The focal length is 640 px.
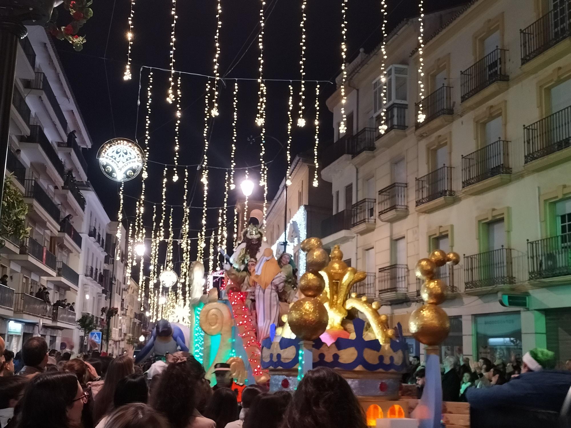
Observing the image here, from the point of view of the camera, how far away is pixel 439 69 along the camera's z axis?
20.6 metres

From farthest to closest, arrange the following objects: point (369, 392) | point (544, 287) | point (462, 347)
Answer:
point (462, 347), point (544, 287), point (369, 392)

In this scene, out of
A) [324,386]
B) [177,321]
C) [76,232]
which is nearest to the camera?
[324,386]

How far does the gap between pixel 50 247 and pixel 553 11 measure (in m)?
29.1

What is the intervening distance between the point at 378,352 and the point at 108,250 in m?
54.9

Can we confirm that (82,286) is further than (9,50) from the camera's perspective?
Yes

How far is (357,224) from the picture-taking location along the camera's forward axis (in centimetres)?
2409

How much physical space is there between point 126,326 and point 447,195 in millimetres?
61270

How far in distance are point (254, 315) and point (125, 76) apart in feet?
15.3

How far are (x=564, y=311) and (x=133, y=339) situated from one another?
202 feet

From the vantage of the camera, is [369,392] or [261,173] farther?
[261,173]

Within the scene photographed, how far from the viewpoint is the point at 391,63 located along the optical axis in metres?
23.3

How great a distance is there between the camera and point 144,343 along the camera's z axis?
11.1 m

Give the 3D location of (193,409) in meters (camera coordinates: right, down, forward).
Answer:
(-0.58, 1.24, 4.05)

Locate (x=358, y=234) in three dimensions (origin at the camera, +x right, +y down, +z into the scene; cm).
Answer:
(281, 78, 2480)

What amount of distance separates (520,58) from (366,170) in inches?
353

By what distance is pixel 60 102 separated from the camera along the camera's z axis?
1420 inches

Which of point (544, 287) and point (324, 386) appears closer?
point (324, 386)

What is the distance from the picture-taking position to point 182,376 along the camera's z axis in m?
4.00

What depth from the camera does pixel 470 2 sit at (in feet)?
63.9

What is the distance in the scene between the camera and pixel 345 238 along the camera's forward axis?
25.7 metres

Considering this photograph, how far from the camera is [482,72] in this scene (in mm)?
18188

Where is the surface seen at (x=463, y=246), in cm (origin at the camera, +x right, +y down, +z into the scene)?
(517, 94, 1858)
